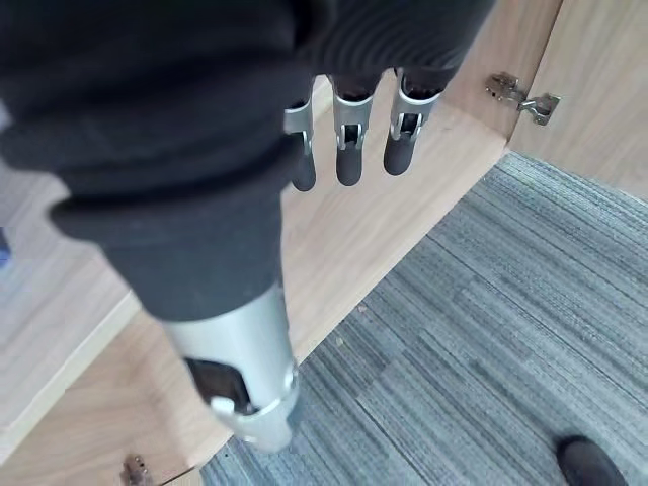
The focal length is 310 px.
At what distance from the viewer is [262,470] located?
580 mm

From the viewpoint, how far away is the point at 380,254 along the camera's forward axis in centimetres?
55.4

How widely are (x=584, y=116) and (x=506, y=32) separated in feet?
0.494

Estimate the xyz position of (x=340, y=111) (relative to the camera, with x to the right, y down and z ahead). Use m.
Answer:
(0.013, -0.071, 0.152)

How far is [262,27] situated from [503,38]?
1.538 ft

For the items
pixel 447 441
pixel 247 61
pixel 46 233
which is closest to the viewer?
pixel 247 61

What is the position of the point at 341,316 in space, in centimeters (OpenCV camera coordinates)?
(5.0, 11.8, 58.4)

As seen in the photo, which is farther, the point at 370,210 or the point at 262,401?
the point at 370,210

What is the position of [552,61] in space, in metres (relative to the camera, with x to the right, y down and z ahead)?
(0.281, -0.230, 0.360)

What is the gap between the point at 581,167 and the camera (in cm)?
46.6

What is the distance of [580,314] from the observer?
477 millimetres

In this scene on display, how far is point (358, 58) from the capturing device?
2.45 inches

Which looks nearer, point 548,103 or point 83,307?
point 83,307

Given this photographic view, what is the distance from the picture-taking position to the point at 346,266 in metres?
0.567

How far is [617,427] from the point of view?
42.8 centimetres

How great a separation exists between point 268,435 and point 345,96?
13.8 centimetres

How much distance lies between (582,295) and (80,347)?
25.18 inches

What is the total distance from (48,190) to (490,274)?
0.599 meters

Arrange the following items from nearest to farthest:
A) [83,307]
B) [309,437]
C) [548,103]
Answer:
[83,307], [548,103], [309,437]

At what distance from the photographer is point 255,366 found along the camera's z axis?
3.01 inches

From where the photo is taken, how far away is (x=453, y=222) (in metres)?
0.576

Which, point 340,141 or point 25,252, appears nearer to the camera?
point 340,141

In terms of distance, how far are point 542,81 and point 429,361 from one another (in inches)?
17.40
